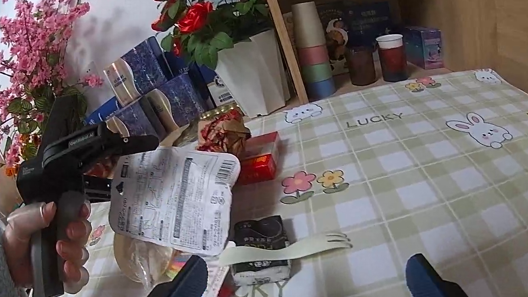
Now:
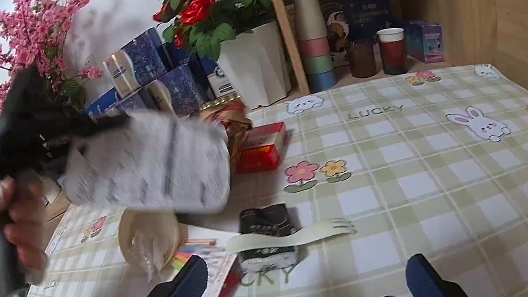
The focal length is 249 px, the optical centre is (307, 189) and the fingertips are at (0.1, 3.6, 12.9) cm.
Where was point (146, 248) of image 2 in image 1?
[143, 257]
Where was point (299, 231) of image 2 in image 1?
[293, 243]
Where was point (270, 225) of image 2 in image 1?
[264, 238]
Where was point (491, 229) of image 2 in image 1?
[493, 240]
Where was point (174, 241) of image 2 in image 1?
[169, 251]
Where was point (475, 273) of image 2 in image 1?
[476, 286]
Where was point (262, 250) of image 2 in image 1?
[255, 263]
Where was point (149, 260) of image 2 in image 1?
[146, 269]
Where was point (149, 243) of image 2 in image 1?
[146, 252]
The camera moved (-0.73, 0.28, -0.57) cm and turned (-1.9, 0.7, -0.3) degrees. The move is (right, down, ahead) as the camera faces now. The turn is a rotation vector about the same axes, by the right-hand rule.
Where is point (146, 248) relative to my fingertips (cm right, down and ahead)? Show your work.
Same point in image 1: (143, 257)
Lens distortion: too large to triangulate
Depth by eye ~ 23.0 cm
Right of the camera ~ -17.9 cm
Down from the camera ~ 6.6 cm
From the fingertips = (right, down, depth) - fingertips = (-17.9, 6.6, 23.0) - (0.1, 3.6, 12.9) = (-18.0, 3.0, 10.1) cm
Would the fingertips close on that exact spot? no
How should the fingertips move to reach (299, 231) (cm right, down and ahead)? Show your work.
Same point in image 1: (293, 243)
Lens distortion: small
Without the rotation = (293, 243) rotated by (1.9, -0.7, 0.3) degrees = (290, 234)
Parallax in x = 290 - 299 = -9 px, too small to triangulate
Depth by eye ~ 22.0 cm
Right of the camera = (x - centre x) * depth / focal length = (299 - 307) * 22.0 / 249 = -0.7 cm
Down from the camera = (y - centre y) * depth / focal length = (231 - 189) * 22.0 / 249 = 3.7 cm
From the fingertips = (right, down, depth) - fingertips = (-0.7, 3.7, 22.0) - (0.1, 3.6, 12.9) = (-0.8, 0.1, 9.1) cm
Would the fingertips close on that exact spot? no
